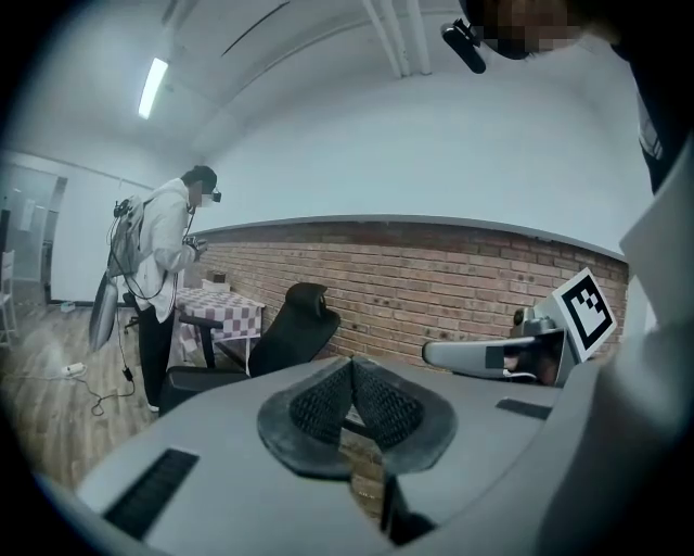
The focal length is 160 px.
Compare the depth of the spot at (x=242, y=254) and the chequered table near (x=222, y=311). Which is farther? The spot at (x=242, y=254)
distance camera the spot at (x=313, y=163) 1036 mm
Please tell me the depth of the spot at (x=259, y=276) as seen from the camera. 1356 mm
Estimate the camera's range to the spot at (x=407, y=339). 850 mm
